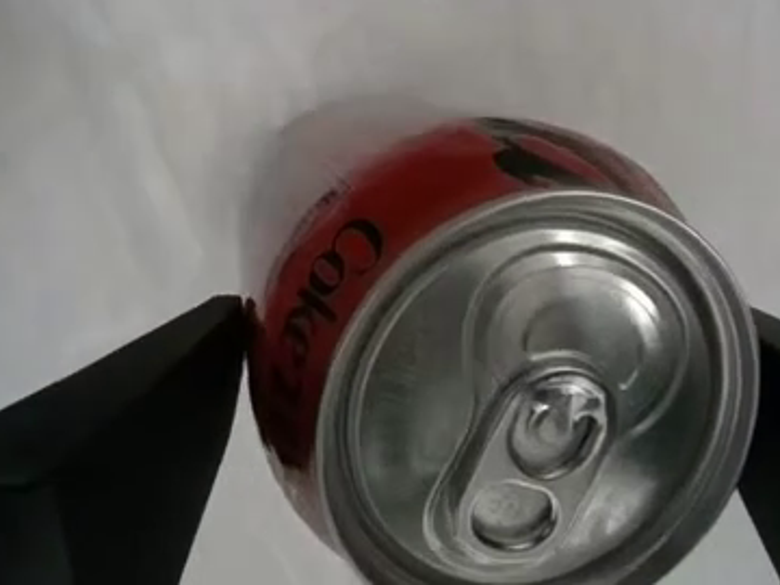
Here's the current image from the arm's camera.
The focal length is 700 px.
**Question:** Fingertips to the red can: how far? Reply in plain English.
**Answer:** About 3.6 centimeters straight-line.

